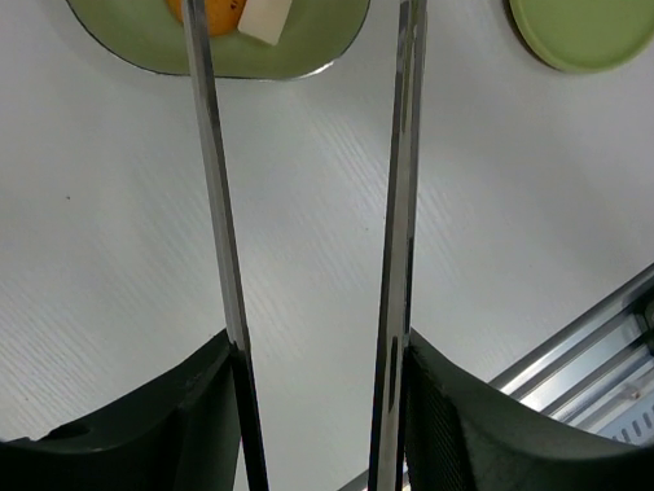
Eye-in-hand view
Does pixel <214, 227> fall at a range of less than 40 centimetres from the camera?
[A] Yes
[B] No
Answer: A
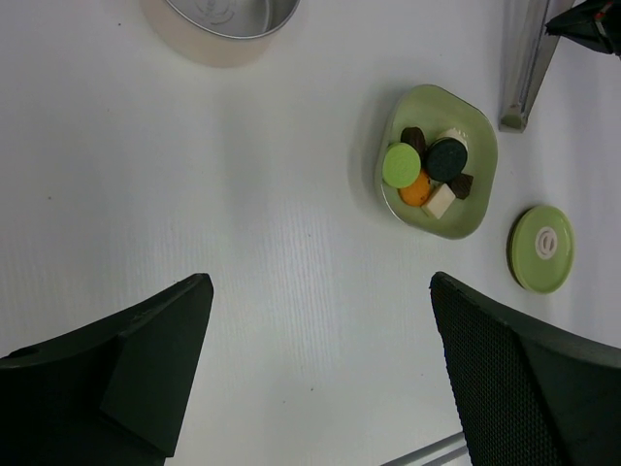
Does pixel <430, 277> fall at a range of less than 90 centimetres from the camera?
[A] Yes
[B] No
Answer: A
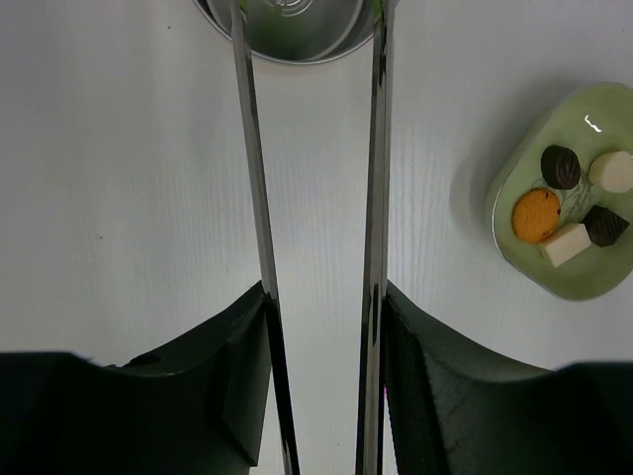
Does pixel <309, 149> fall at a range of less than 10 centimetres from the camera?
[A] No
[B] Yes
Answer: A
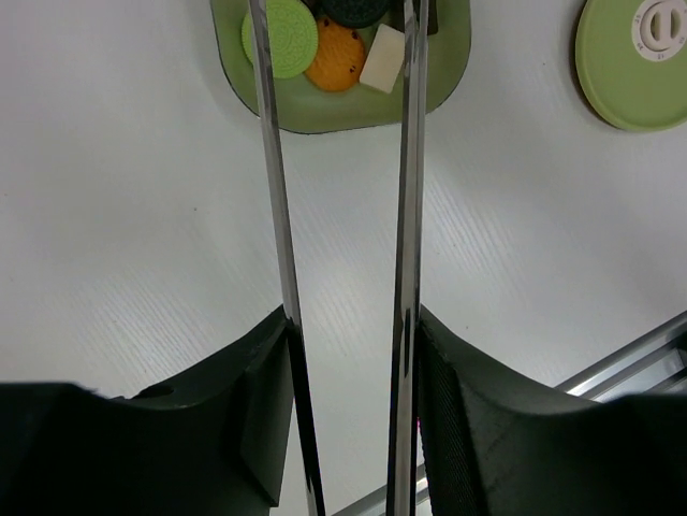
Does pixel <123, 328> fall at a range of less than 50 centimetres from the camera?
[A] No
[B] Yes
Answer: B
